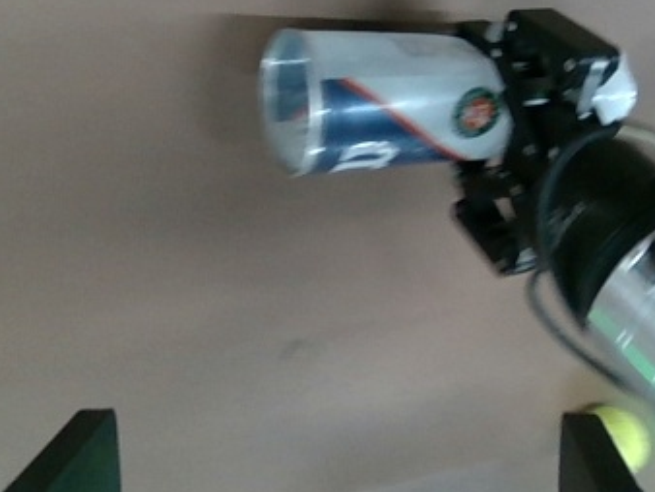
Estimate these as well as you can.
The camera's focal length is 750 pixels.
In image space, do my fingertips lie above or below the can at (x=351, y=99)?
Below
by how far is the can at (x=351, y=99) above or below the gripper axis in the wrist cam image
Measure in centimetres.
up by 7.9
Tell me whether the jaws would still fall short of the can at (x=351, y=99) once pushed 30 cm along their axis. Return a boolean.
False
